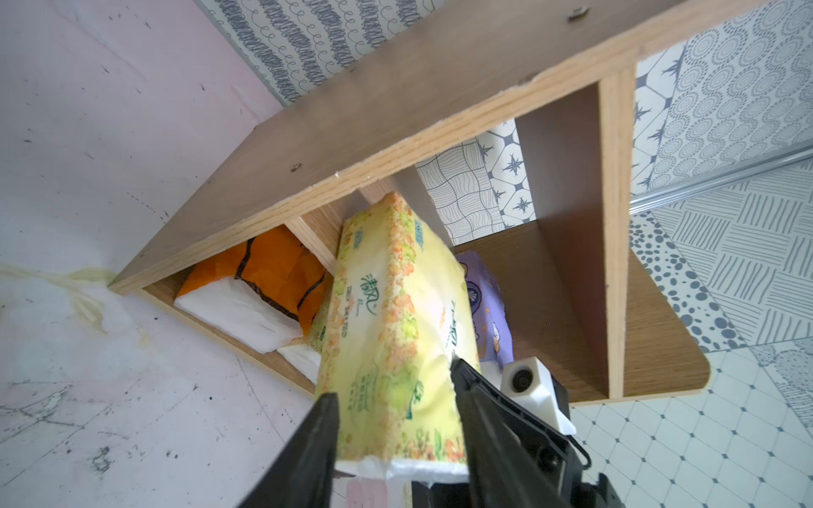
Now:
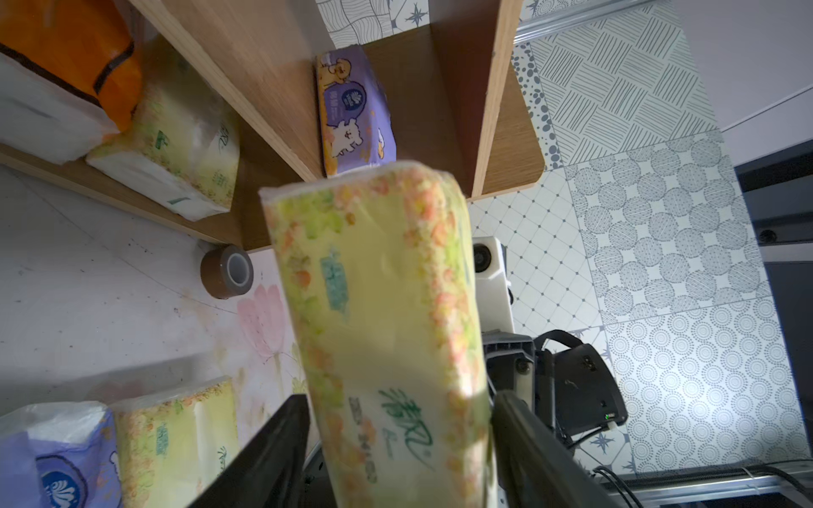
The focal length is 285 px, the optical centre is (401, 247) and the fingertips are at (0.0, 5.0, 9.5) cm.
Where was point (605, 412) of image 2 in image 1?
out of view
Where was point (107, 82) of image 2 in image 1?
[304, 302]
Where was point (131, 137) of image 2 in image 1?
[307, 334]
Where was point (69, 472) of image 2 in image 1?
out of view
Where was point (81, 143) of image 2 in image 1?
[279, 341]
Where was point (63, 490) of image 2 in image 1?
out of view
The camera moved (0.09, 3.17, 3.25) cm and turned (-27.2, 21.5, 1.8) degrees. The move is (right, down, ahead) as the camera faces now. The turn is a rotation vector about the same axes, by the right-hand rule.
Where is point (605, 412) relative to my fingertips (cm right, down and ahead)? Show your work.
Match in image 1: out of view, so can't triangulate
Depth ≈ 22.1 cm
Right of the camera ≈ 15.8 cm
Down from the camera ≈ 12.0 cm
From the fingertips = (right, down, depth) − fingertips = (15.8, 12.0, 22.1) − (0.0, 5.0, 9.5) = (15.8, 7.0, 12.6) cm
Would closing now pinch that exact spot? no
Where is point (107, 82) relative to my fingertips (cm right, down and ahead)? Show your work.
Match in image 1: (304, 302)
Lens distortion: small, but non-square pixels can throw off triangulation
Depth ≈ 17.6 cm
Right of the camera ≈ -18.2 cm
Down from the camera ≈ -9.6 cm
From the fingertips = (right, down, depth) − fingertips = (-18.2, -9.6, 17.6) − (0.0, 5.0, 9.5) = (-18.2, -14.6, 8.1) cm
Would closing now pinch that exact spot? no
